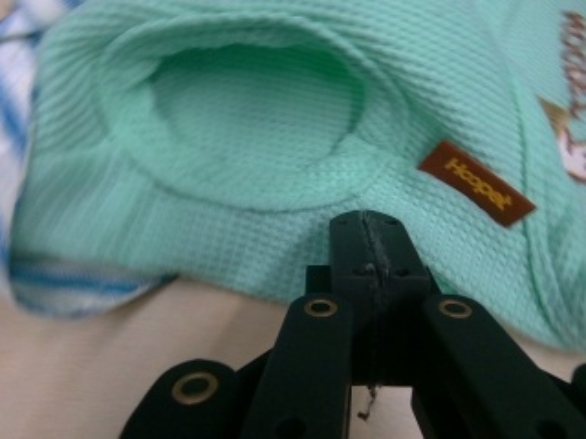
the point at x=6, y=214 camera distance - 109 millimetres
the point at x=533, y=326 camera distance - 102 millimetres
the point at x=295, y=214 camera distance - 93 millimetres
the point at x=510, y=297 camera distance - 111 millimetres
